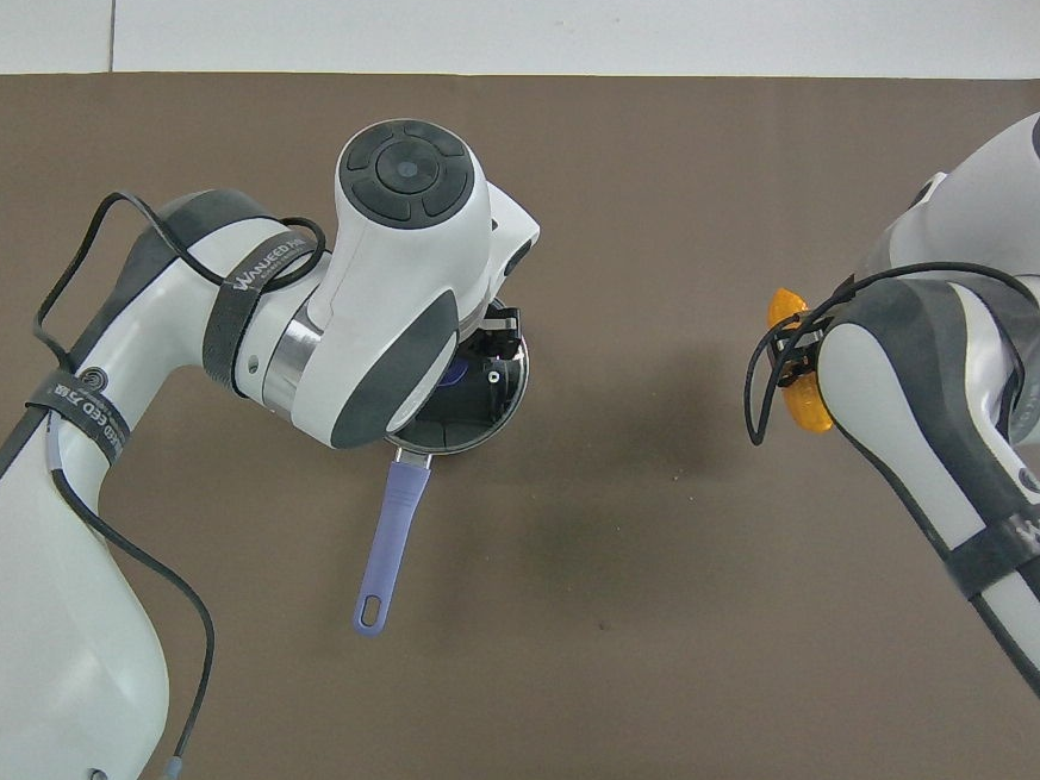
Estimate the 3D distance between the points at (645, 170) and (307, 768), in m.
0.72
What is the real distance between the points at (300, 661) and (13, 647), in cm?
51.3
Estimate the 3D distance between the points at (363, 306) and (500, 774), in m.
0.58
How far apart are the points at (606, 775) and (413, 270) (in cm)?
61.2
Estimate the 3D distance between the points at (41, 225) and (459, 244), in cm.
64.2
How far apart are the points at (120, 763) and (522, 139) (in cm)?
73.1
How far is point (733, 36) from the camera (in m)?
0.91
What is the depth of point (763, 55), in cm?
90.6
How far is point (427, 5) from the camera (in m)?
0.91
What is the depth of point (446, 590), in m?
0.84
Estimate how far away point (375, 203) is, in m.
0.41
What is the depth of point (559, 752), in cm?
81.8
